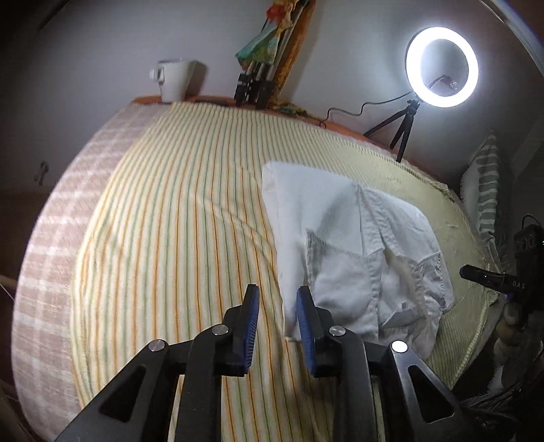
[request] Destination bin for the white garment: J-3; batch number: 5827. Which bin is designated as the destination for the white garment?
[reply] The designated destination bin is J-3.
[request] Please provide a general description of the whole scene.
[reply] A crumpled white garment lies on a broad striped fabric surface, with black gripper fingers extending into the foreground. A glowing ring-shaped lamp on a stand is at the upper right, and a white cup is at the far edge. A hand and a black device are partly visible at the right edge.
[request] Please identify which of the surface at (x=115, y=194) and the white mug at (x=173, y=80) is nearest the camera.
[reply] The surface at (x=115, y=194)
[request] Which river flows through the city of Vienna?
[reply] The Danube flows through the city of Vienna.
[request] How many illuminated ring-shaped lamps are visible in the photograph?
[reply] One lamp.
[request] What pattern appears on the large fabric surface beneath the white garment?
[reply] The fabric bears a pattern of narrow stripes.
